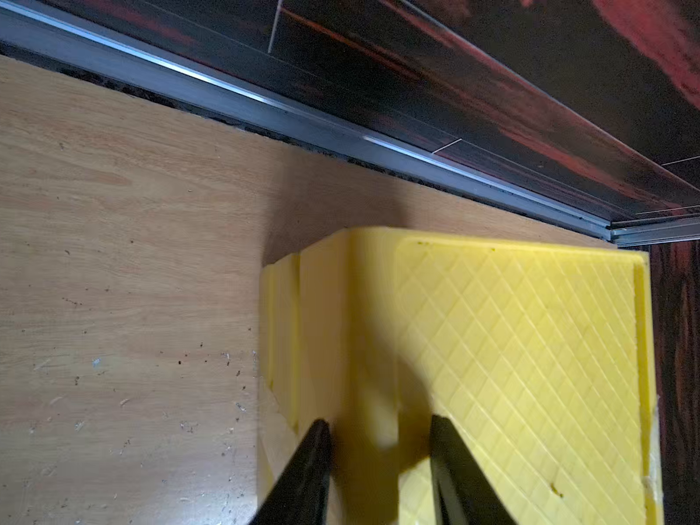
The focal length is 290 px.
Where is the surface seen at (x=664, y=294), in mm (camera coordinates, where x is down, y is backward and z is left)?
(57, -514, -608)

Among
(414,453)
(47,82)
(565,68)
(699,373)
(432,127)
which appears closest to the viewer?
(414,453)

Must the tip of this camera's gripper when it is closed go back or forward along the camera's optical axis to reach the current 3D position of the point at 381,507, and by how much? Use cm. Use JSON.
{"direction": "back", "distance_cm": 2.1}

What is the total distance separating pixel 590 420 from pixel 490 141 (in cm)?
29.5

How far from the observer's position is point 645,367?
0.136 m

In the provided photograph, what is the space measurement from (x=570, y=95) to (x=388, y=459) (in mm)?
294

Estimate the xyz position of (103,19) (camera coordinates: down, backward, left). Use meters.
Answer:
(-0.172, -0.243, 0.186)

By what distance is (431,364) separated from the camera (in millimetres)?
86

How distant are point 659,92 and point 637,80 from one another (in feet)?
0.096

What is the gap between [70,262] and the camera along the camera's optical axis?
23.4 cm

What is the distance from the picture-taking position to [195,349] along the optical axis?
261mm

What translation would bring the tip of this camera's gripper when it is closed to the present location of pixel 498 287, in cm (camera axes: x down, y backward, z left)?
(-4.3, -0.5, -4.4)

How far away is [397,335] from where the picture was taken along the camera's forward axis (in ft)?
0.264

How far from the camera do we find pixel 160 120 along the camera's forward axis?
0.261 meters

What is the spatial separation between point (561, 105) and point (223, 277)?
331 mm

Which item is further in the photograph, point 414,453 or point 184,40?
point 184,40

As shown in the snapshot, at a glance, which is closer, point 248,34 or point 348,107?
point 248,34

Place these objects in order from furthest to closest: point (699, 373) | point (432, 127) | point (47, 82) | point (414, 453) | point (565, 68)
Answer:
point (699, 373) > point (432, 127) > point (47, 82) > point (565, 68) > point (414, 453)

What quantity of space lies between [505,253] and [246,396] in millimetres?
255

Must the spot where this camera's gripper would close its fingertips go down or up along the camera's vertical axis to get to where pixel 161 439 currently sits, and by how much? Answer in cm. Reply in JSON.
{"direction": "down", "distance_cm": 8.1}

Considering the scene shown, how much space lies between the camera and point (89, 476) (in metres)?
0.229

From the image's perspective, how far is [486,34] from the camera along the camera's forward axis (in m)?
0.190

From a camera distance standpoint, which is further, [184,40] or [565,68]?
[184,40]

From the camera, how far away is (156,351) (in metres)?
0.250

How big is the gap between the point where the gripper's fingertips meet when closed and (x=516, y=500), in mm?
57

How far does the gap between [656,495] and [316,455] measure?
190 mm

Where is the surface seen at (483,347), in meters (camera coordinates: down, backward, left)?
(0.027, -0.095, -0.045)
